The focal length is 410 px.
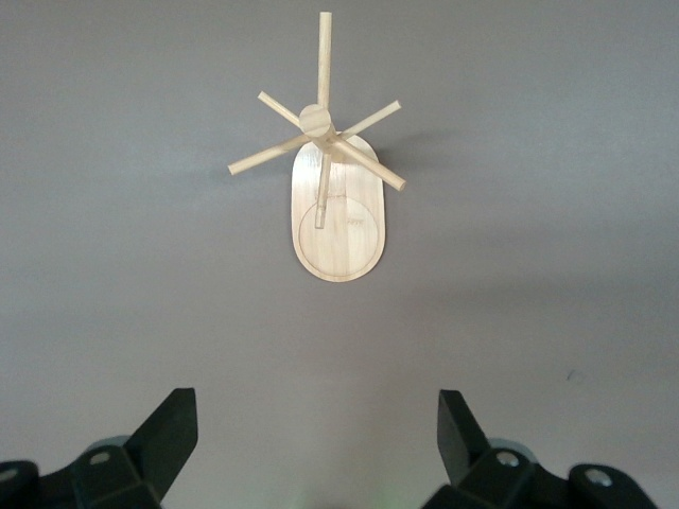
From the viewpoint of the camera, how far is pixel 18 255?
2.104 ft

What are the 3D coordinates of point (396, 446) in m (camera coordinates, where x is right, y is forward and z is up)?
(0.088, 0.671, -0.308)

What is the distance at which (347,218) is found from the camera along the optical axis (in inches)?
23.83

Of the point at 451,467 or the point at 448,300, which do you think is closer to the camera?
the point at 451,467

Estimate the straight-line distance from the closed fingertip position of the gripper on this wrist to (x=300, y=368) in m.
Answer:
0.51

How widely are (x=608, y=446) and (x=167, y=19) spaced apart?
0.94 meters

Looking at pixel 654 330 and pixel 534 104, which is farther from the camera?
pixel 654 330

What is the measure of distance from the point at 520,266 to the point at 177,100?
1.852ft

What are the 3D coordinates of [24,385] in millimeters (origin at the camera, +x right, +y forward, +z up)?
(-527, 676, -210)

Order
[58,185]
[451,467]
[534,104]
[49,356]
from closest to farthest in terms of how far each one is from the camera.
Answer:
1. [451,467]
2. [534,104]
3. [58,185]
4. [49,356]

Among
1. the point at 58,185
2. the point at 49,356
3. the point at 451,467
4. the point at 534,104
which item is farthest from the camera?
the point at 49,356

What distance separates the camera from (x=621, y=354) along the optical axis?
633 millimetres

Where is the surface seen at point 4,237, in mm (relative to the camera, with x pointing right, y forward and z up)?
(-529, 637, 35)

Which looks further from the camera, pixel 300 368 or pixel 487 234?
pixel 300 368

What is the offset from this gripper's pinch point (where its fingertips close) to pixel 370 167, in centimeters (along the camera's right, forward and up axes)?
(3.3, 16.9, 13.7)

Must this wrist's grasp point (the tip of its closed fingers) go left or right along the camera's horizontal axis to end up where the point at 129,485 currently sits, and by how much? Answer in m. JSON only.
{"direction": "left", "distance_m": 0.036}

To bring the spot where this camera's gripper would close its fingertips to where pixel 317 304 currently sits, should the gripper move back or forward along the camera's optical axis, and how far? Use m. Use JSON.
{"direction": "forward", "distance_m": 0.474}

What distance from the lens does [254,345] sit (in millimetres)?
652

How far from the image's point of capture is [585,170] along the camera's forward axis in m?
0.59

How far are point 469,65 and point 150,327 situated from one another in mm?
623

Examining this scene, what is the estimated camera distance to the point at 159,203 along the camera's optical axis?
62.1 cm

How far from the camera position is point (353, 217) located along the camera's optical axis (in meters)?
0.60

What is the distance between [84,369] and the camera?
0.67 m

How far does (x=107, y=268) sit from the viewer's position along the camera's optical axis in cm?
64.0

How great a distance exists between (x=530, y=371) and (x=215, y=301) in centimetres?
50.6

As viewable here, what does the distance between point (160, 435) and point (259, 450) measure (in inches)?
24.60

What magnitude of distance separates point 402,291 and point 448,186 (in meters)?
0.17
